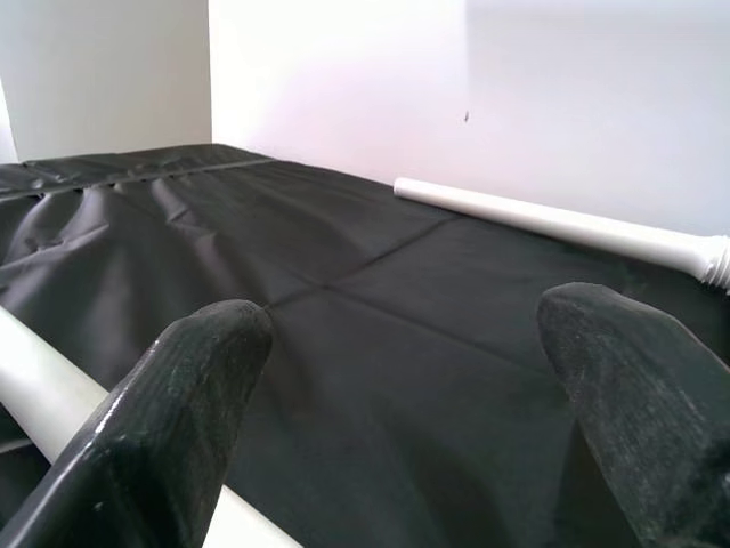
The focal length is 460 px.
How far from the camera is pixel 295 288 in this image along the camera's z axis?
15.36 inches

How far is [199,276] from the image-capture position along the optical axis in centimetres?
38.1

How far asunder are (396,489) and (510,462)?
0.067m

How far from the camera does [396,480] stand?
211 mm

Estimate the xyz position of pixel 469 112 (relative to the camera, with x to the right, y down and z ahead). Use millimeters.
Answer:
(143, -211, 634)

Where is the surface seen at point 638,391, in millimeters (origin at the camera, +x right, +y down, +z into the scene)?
(40, 18, 67)

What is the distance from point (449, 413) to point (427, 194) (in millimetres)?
434

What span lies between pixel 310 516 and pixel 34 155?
2.835 ft

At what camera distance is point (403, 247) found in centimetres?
51.3

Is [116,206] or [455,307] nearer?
[455,307]

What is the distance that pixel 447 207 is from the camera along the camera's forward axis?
637mm

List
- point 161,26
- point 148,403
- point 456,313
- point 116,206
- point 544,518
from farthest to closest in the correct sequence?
1. point 161,26
2. point 116,206
3. point 456,313
4. point 544,518
5. point 148,403

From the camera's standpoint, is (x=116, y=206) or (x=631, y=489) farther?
(x=116, y=206)

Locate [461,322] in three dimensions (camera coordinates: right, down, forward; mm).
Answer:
(75, 43, 361)

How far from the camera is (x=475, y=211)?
60.3cm

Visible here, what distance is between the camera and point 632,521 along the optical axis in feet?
0.233

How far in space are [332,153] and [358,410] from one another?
58.4 cm

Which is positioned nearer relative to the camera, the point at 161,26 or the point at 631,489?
the point at 631,489

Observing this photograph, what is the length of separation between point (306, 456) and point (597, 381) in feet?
0.547

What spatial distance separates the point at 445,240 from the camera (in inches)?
21.50

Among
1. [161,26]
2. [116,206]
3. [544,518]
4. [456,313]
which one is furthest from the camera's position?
[161,26]

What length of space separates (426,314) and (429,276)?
78mm

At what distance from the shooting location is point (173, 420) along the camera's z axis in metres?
0.061
